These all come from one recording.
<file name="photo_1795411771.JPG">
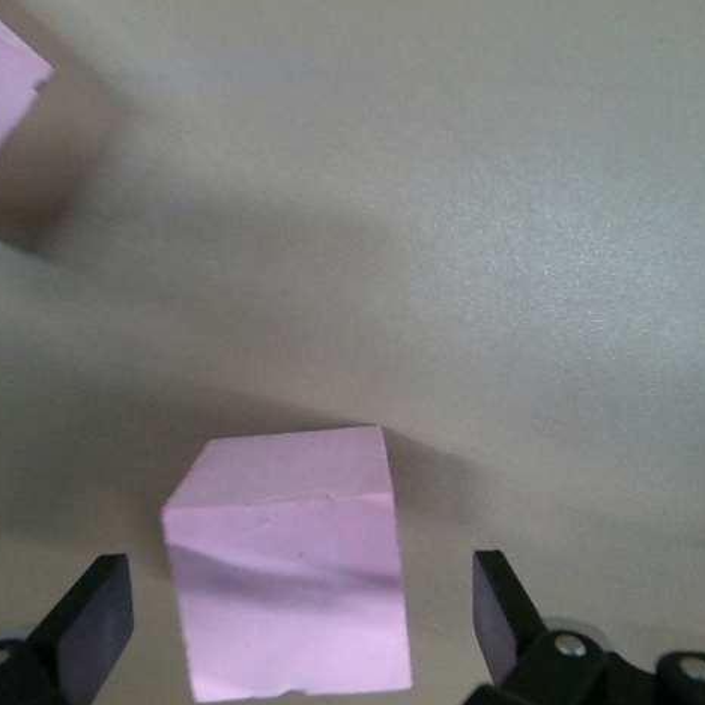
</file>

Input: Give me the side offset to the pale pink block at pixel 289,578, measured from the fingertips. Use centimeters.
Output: 0.3 cm left
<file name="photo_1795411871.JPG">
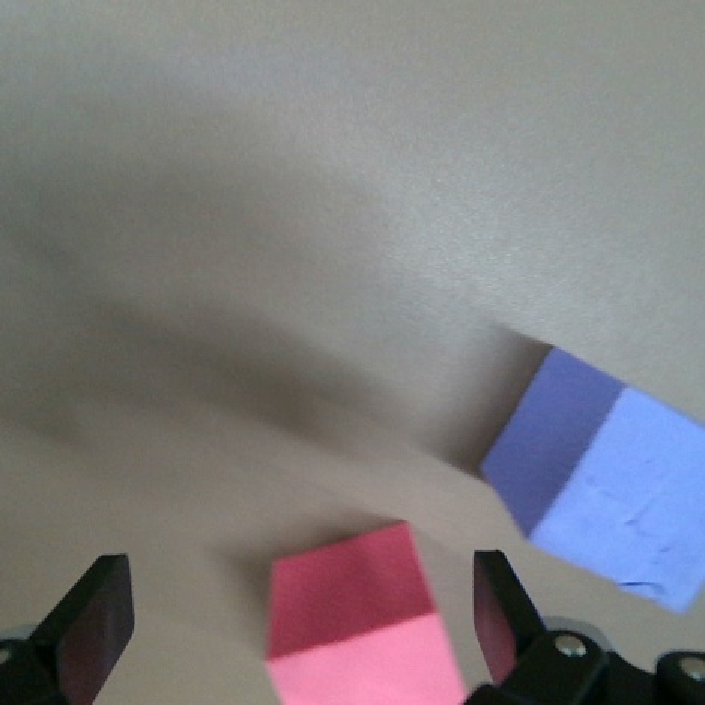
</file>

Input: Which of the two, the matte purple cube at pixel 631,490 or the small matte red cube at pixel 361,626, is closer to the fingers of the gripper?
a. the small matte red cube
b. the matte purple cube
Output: a.
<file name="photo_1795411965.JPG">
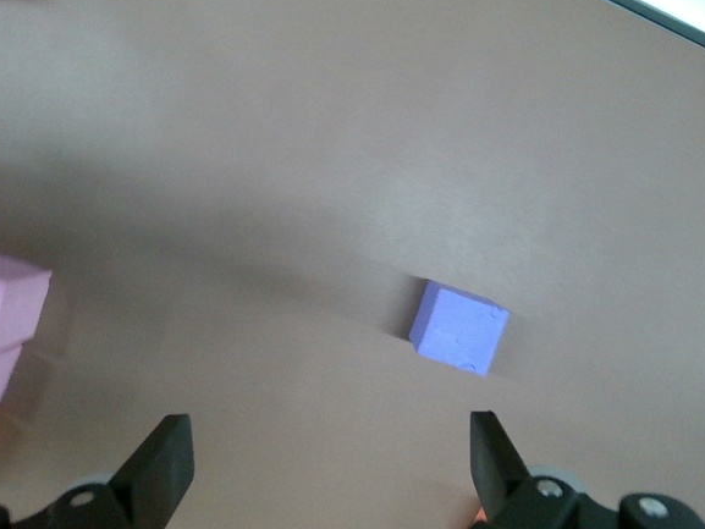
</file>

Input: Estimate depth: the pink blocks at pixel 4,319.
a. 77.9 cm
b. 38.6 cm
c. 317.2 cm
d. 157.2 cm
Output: b.
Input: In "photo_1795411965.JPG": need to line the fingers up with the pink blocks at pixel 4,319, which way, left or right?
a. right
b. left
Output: b.
